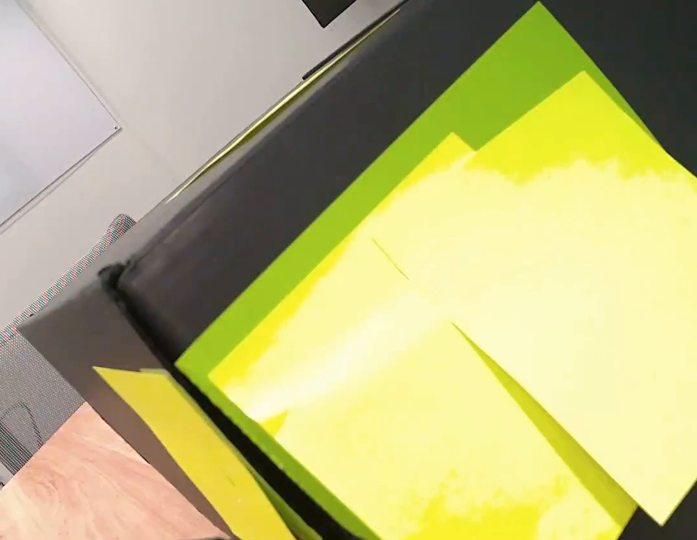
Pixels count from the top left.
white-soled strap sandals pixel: White-soled strap sandals not visible.
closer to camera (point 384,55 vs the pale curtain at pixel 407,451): No pale curtain in this image.
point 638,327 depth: 132 mm.
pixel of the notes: 478,376
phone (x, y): Can't see any phone.
